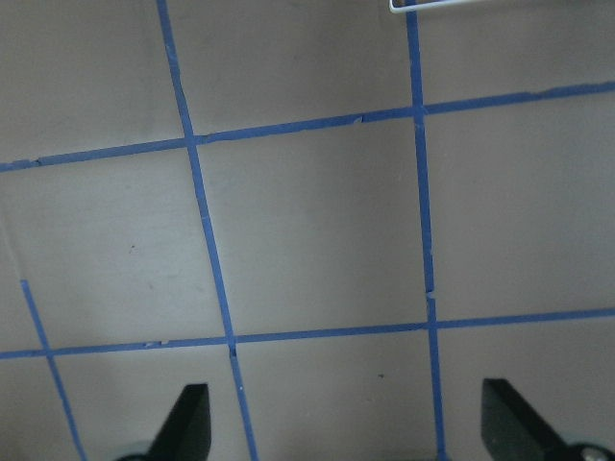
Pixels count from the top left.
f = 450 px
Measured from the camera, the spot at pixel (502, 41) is 41.8 cm away.
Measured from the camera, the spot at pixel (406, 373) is 52.8 cm away.
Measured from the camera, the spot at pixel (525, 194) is 45.6 cm away.
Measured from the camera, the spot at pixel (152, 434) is 59.5 cm away.
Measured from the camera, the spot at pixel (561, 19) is 40.7 cm away.
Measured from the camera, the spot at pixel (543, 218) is 46.1 cm away.
